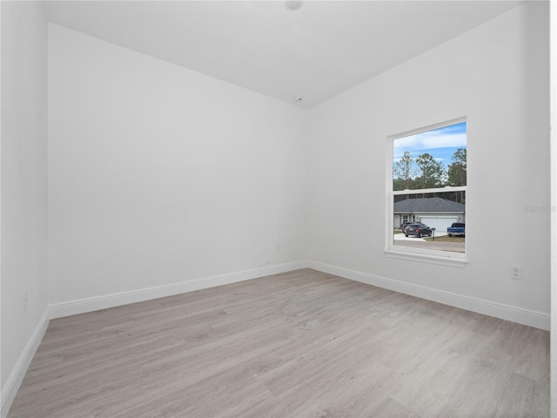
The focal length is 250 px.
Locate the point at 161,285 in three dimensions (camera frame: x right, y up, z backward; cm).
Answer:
(-147, -96, -313)

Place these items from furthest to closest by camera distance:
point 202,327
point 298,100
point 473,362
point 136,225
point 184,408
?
point 298,100 → point 136,225 → point 202,327 → point 473,362 → point 184,408

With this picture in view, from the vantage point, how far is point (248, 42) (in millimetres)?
2885

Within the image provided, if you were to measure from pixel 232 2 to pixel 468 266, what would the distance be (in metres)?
3.55

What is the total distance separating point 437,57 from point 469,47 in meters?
0.32

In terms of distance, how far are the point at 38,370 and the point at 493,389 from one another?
9.59 feet

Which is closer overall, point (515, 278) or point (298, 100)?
point (515, 278)

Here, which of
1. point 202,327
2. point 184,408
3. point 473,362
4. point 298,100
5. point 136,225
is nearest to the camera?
point 184,408

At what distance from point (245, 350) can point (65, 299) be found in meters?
2.04

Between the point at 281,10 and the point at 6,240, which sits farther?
the point at 281,10

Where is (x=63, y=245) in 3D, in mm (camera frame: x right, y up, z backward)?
(-2221, -372, -2576)

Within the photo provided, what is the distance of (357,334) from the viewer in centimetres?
217

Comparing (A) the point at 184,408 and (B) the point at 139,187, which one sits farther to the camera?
(B) the point at 139,187

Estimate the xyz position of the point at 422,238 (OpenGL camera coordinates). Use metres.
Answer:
(1.90, -0.39, -3.30)

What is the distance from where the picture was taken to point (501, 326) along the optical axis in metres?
2.29

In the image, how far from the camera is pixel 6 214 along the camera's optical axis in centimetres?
145

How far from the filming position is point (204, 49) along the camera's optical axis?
118 inches

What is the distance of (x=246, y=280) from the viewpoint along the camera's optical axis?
3.85 meters

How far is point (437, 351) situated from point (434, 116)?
8.23 feet

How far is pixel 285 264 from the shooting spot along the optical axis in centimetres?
441

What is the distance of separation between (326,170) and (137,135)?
2870mm

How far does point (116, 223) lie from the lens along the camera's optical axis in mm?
2861

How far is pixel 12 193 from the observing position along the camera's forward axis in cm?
155
